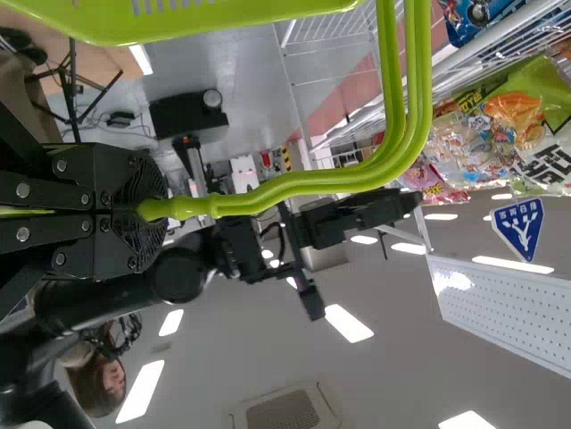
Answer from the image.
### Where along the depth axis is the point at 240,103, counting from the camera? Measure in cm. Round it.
366 cm

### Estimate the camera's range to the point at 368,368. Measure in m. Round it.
3.16 m

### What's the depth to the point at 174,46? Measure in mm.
2103 mm

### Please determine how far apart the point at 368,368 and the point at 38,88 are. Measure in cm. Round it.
316 cm

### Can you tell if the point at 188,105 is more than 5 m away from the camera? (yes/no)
No

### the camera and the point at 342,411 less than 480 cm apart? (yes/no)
Yes

